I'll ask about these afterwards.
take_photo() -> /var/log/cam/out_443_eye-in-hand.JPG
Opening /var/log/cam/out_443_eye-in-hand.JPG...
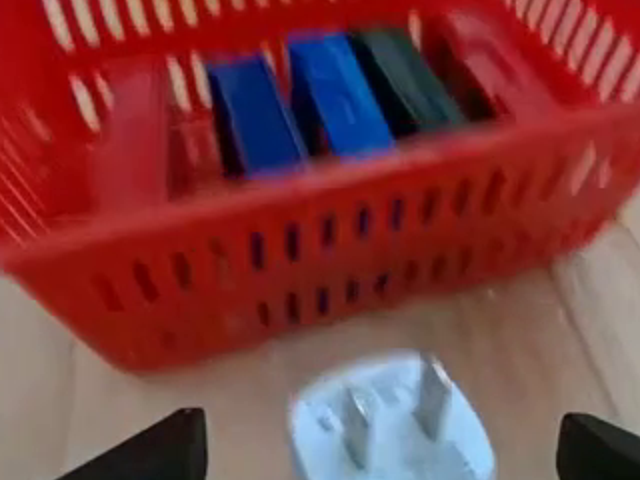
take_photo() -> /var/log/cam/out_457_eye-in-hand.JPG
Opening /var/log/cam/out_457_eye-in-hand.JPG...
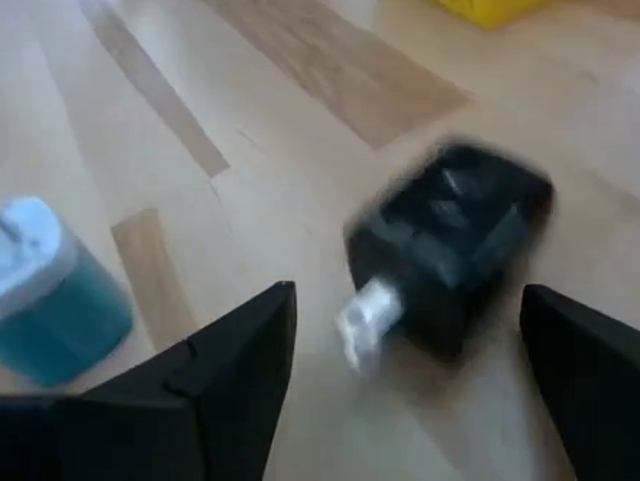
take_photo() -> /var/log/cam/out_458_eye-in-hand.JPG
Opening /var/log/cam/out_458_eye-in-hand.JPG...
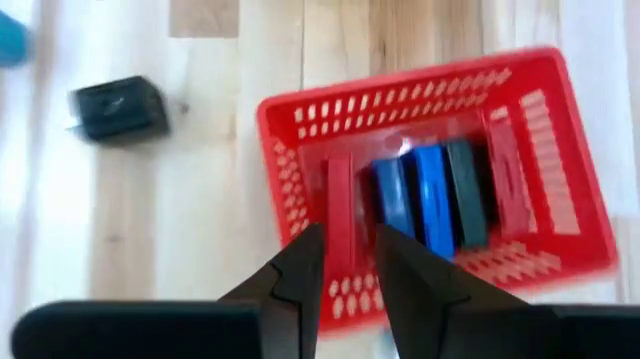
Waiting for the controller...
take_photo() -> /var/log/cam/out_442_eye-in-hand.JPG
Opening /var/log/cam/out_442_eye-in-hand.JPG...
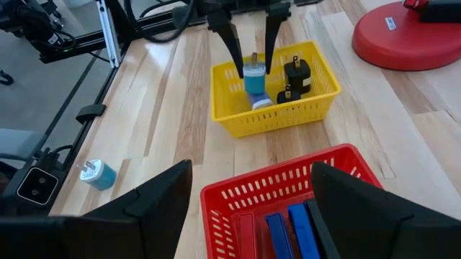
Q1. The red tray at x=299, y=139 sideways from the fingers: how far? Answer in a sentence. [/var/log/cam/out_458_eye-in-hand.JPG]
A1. For the fingers to line up with the red tray at x=299, y=139, the hand should shift 2.3cm to the left.

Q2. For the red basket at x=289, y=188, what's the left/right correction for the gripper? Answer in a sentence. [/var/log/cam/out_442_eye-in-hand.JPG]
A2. With respect to the gripper tips, the lateral displacement of the red basket at x=289, y=188 is 5.1cm to the right.

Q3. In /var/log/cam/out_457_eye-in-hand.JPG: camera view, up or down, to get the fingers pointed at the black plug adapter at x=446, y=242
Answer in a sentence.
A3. Going by the hand-eye camera, the hand must shift toward the black plug adapter at x=446, y=242 up.

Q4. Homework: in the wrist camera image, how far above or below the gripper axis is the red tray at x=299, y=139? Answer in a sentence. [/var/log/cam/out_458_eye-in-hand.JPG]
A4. In the end effector frame, the vertical misalignment between the approach axis and the red tray at x=299, y=139 is 1.0cm up.

